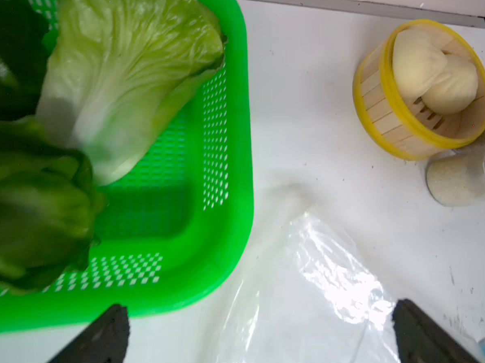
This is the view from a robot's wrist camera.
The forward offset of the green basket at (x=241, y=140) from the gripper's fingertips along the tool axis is 136 mm.
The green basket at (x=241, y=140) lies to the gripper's left.
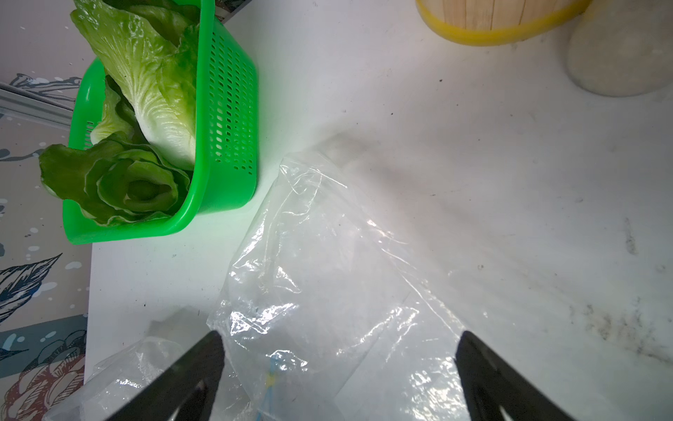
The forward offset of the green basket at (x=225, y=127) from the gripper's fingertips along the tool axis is 195 mm.
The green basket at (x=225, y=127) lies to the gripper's left.
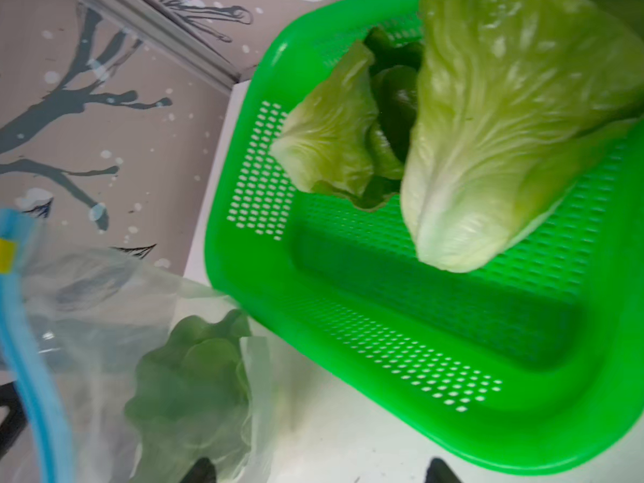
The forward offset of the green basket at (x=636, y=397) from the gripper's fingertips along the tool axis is 46 mm.
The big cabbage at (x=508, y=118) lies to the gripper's right.
